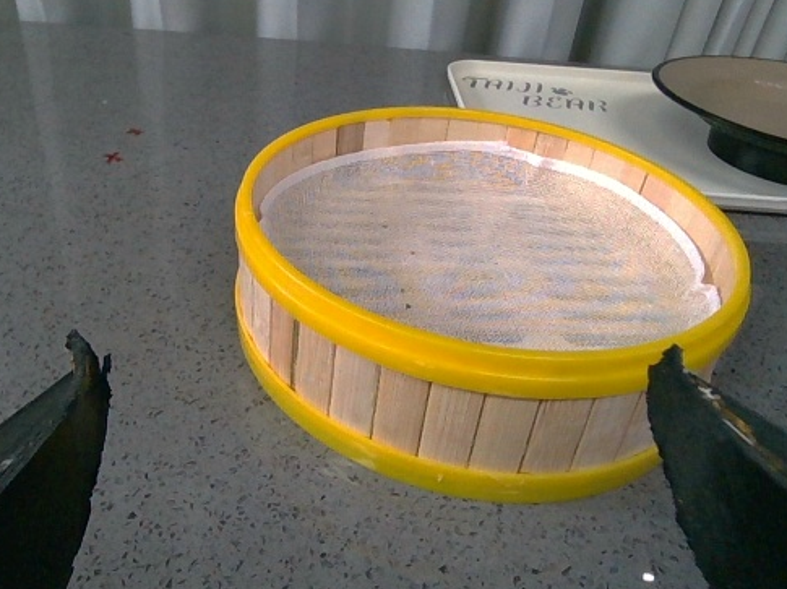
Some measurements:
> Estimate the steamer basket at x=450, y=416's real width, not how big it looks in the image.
roughly 17.5 cm
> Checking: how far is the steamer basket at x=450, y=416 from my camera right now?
roughly 21.6 cm
